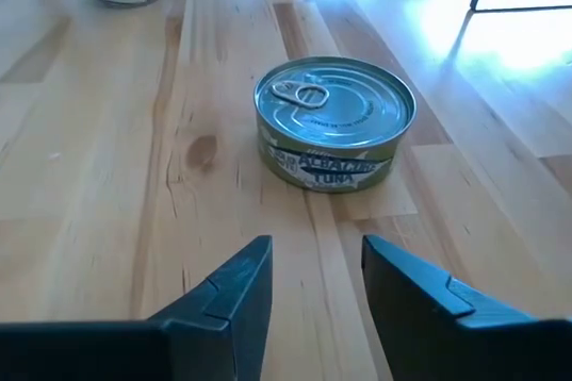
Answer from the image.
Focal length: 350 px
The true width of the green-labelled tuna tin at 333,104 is 3.0 in.
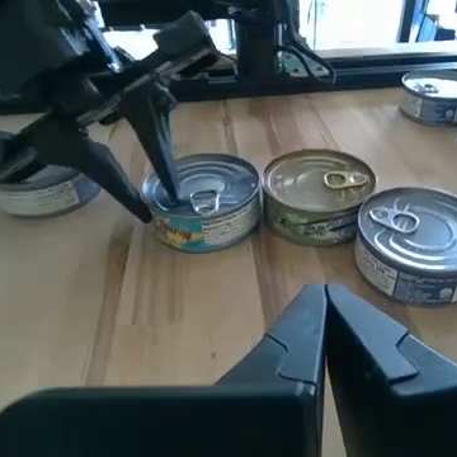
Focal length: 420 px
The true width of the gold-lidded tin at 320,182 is 2.8 in.
